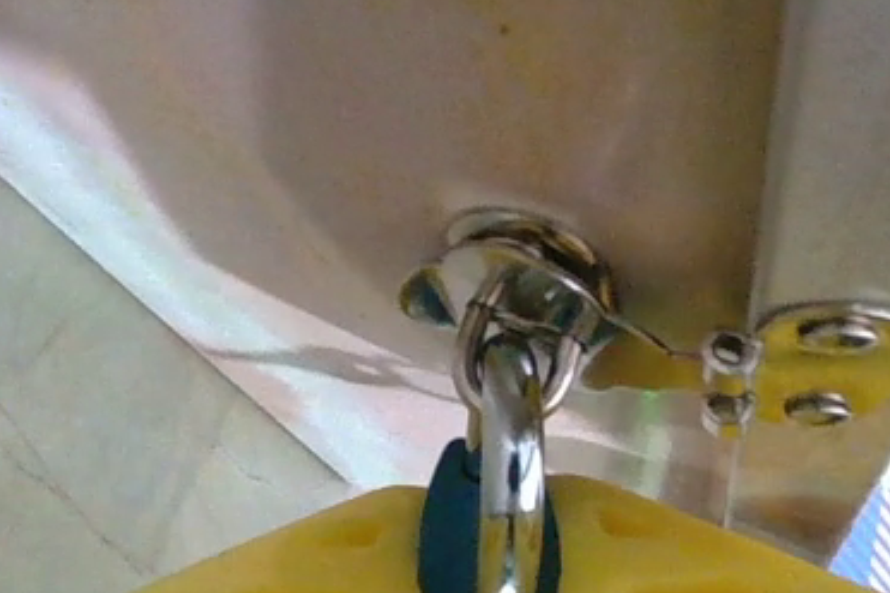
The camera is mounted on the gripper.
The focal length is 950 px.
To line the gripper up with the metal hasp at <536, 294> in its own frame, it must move 33 mm up.
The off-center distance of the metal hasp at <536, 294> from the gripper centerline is 4 mm to the right.
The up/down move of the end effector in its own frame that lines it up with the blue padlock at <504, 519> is 20 mm up.
